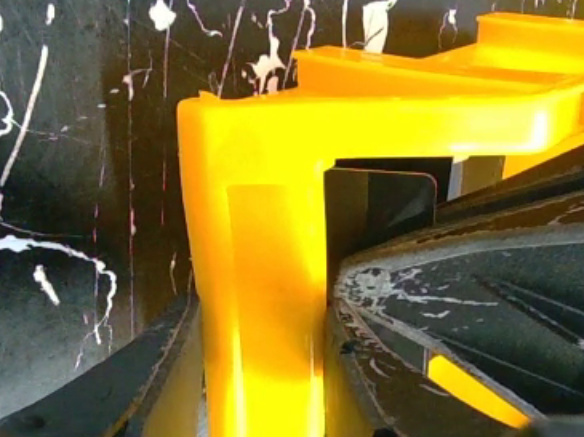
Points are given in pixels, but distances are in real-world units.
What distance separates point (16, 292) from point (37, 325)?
10 millimetres

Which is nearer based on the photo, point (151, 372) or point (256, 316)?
point (151, 372)

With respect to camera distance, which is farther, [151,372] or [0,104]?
[0,104]

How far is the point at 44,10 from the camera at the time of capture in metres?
0.118

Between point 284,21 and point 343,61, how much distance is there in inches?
1.05

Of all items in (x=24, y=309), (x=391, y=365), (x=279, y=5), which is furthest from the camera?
(x=279, y=5)

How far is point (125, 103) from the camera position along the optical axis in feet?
0.450

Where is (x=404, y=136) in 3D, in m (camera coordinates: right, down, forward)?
(0.020, -0.015, 0.113)

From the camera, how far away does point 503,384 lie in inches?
5.43

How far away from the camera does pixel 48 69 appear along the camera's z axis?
0.122 metres

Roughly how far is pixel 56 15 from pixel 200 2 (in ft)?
0.119

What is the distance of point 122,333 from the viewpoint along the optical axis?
0.154 metres

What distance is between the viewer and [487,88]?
12.0cm

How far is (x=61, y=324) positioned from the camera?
140mm

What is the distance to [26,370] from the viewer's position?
13.7cm

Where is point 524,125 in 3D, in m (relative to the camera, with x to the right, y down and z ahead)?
(0.041, -0.016, 0.111)

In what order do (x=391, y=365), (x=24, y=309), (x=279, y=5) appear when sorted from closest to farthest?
(x=391, y=365), (x=24, y=309), (x=279, y=5)

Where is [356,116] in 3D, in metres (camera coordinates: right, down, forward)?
(0.011, -0.018, 0.113)

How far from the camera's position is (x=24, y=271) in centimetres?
13.0

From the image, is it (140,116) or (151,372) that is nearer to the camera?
(151,372)

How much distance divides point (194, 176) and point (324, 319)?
4.2 cm

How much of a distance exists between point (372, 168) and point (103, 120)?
0.061 metres

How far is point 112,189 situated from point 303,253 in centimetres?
4.7
